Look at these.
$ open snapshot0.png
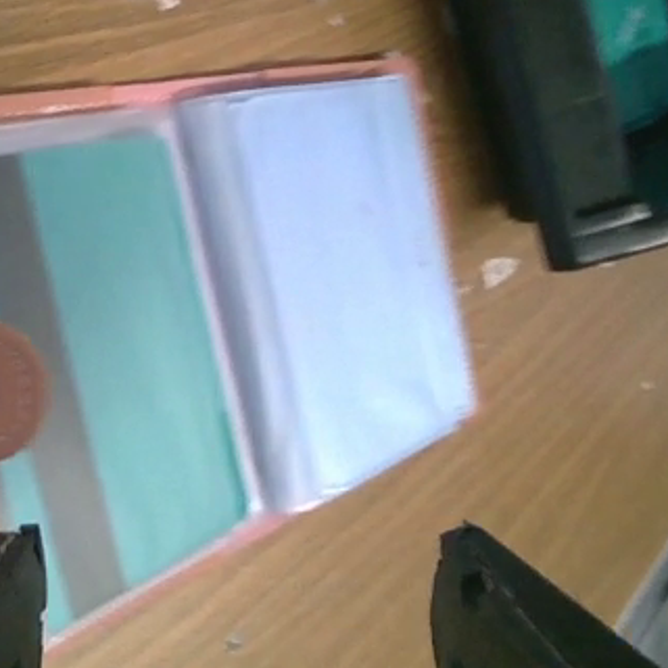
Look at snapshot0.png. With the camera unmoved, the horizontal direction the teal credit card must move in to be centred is right.
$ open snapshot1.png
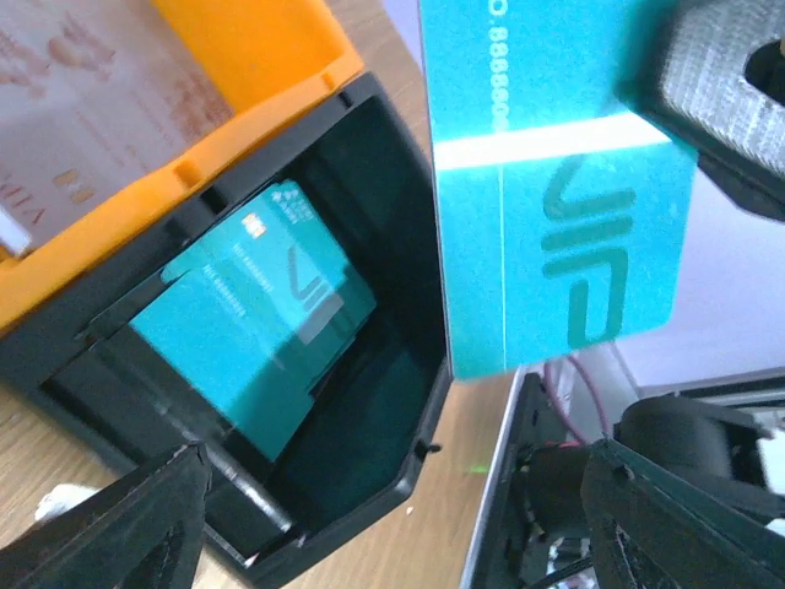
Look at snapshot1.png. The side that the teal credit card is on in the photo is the right.
